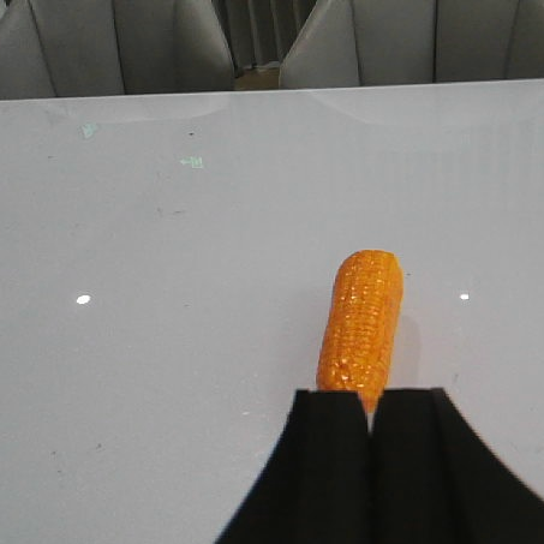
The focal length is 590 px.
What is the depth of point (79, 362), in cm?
37.7
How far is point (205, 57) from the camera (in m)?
1.047
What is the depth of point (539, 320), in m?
0.384
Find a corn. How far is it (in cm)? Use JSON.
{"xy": [356, 353], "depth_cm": 31.4}
